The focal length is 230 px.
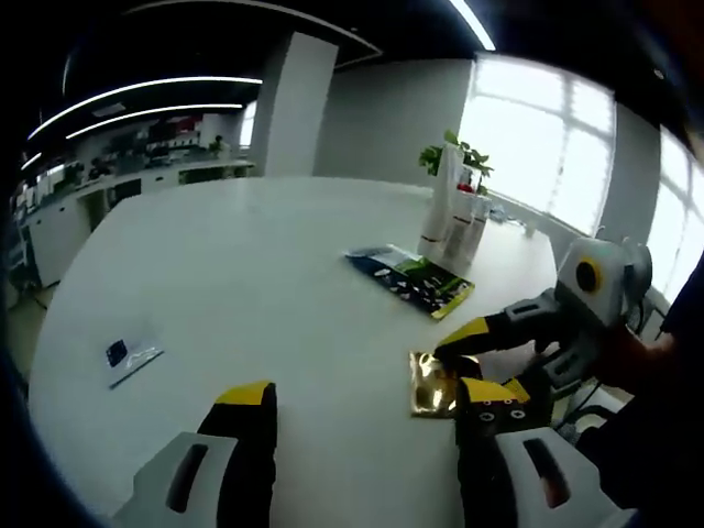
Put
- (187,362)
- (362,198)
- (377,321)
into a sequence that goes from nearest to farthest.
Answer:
(187,362) → (377,321) → (362,198)

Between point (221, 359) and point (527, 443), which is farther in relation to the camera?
point (221, 359)

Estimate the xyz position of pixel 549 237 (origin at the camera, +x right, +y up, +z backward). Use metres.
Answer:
(1.797, 0.390, -1.694)

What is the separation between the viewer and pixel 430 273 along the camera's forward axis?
0.306 m

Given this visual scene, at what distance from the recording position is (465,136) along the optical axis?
2012 mm

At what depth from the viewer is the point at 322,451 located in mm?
100

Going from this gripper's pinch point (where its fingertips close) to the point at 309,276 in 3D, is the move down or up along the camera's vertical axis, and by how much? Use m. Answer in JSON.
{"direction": "up", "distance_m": 0.051}

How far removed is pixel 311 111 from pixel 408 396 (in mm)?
3072

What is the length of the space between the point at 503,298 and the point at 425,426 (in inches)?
9.73

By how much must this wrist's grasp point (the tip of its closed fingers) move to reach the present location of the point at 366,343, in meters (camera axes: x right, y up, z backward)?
(0.006, -0.003, -0.059)

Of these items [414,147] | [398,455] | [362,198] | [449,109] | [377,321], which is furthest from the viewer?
[414,147]

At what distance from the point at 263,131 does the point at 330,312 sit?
113.44 inches

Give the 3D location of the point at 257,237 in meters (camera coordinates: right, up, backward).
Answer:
(-0.161, 0.062, -0.330)

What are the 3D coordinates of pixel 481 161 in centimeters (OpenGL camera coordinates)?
(55.9, 54.9, -90.1)

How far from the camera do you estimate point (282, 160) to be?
2.399 meters

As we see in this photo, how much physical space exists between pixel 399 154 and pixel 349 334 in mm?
2844

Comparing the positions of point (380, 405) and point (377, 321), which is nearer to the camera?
point (380, 405)

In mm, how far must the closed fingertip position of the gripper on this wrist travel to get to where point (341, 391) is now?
31

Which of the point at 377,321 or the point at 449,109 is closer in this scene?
the point at 377,321

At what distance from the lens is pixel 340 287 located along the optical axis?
249 millimetres

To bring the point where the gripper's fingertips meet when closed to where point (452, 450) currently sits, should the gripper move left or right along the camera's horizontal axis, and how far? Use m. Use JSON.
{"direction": "right", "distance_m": 0.058}

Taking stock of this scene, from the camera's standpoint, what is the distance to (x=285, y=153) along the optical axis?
2.380 m

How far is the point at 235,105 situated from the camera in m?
3.625

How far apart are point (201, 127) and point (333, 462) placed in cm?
591.7

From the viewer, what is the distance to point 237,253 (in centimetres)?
27.2

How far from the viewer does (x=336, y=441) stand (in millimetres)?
107

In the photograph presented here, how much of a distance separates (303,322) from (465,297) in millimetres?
203
